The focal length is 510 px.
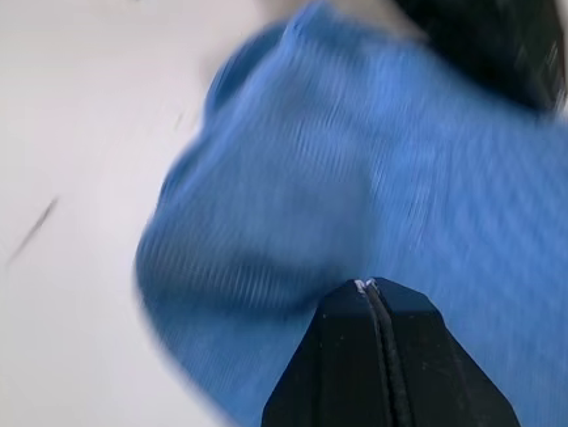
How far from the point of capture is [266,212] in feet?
0.324

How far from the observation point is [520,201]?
102mm

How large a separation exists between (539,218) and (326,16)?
3.04 inches

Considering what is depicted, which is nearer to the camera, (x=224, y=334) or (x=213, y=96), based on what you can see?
(x=224, y=334)

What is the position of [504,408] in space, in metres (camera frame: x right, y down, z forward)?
(0.028, 0.024, 0.061)

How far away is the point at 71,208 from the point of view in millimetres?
131

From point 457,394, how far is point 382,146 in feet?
0.218

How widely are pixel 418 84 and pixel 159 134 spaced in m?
0.066

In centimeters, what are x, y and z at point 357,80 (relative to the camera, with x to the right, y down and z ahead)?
(1.8, -3.3, 12.7)

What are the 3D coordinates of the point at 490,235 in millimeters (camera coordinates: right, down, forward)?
(41, 4, 100)

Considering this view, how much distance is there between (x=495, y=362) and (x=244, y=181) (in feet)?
0.189

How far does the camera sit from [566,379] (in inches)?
3.19

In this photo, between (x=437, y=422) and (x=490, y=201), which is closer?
(x=437, y=422)

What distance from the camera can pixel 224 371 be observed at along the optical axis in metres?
0.087

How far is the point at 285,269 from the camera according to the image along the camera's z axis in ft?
0.308

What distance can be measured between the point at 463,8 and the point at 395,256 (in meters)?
0.061

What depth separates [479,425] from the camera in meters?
0.058

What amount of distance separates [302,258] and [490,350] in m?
0.038

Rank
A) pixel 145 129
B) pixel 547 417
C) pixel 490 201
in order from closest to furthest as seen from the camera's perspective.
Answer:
pixel 547 417 → pixel 490 201 → pixel 145 129

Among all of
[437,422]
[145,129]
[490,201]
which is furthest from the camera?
[145,129]

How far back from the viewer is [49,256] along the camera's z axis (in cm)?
12.6

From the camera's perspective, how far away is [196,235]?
0.093m
